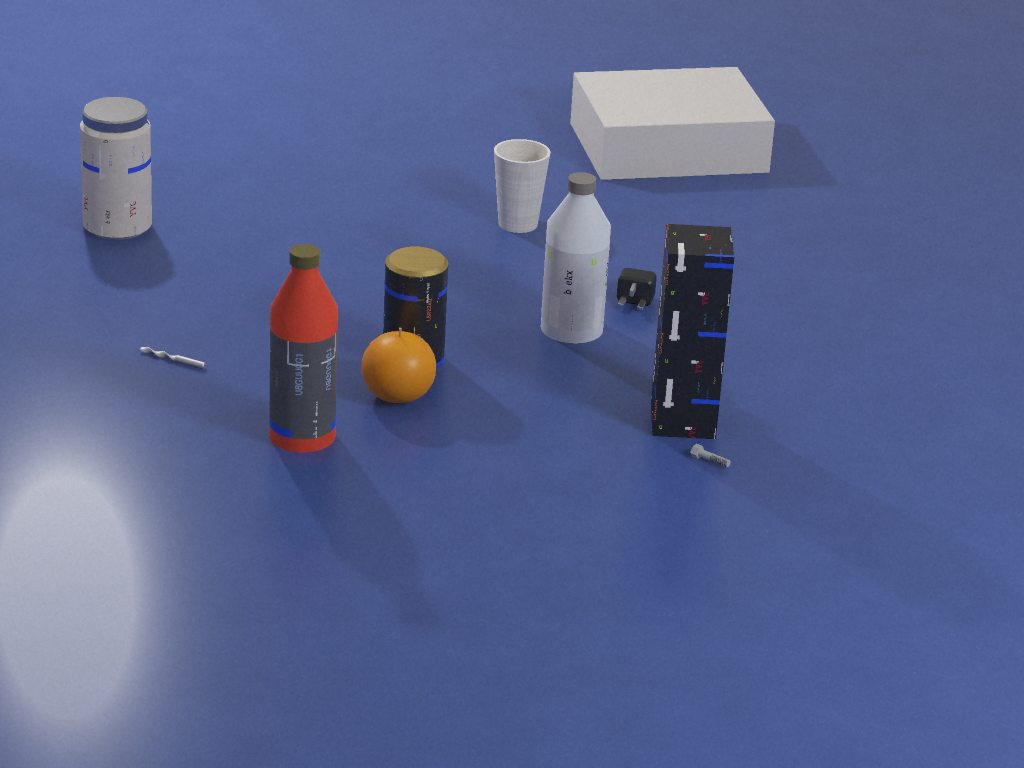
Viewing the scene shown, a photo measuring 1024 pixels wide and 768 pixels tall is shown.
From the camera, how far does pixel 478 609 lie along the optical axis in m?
2.48

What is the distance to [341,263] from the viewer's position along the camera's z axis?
3072 mm

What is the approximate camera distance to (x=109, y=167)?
9.985 feet

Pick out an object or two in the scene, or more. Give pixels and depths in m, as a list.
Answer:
- bottle (576,265): 2.887 m
- jar (116,168): 3.044 m

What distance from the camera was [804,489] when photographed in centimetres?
269.2

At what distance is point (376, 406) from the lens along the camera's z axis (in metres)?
2.79

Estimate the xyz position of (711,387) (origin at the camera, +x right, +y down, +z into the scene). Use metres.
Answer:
(0.202, 0.004, 2.739)

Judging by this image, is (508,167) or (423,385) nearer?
(423,385)

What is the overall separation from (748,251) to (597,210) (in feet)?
1.08

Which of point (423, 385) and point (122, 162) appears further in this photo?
point (122, 162)

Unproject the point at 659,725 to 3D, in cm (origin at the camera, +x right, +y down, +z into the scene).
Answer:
(12.8, 29.6, 233.7)

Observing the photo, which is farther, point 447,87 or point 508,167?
point 447,87

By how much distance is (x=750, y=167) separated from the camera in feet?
10.94

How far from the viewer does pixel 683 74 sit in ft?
11.22

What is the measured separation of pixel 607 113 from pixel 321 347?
77.5cm

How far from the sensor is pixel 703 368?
2.73m

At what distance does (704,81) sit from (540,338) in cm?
60.9

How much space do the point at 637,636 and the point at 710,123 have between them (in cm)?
101.1
